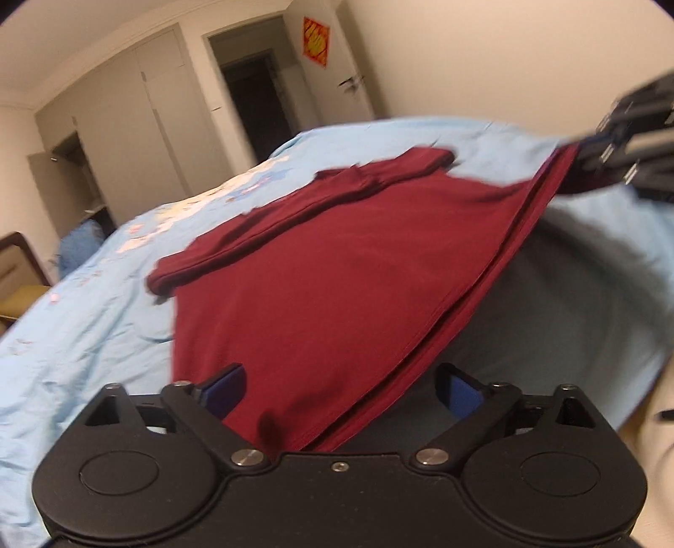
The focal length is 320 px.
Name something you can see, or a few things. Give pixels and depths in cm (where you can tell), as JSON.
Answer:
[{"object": "dark red long-sleeved garment", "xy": [329, 261], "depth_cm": 27.9}, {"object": "light blue bed sheet", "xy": [84, 337]}, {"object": "dark doorway", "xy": [257, 100], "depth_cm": 377.5}, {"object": "red decoration", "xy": [316, 42], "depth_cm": 207.9}]

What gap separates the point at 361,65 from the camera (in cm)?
236.6

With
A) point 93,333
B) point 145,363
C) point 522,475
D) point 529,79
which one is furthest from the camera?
point 529,79

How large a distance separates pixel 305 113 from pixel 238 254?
13.551 ft

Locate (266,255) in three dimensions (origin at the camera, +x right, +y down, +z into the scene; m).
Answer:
(-0.089, -0.042, 0.355)

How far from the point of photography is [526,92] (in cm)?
121.8

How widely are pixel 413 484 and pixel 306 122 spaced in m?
4.46

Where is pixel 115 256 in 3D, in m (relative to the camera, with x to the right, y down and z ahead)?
(-0.916, -0.143, 1.019)

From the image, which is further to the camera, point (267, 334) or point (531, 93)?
point (531, 93)

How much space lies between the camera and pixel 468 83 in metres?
1.53

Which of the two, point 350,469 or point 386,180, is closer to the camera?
point 350,469

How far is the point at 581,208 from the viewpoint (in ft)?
0.82

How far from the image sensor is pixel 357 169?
1.547 ft

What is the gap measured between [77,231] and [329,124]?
257.4cm

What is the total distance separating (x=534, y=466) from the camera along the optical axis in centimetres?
5.4

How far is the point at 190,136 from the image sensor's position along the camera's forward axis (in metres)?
2.44

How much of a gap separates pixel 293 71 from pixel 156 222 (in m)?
3.33

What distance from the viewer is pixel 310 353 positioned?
191mm
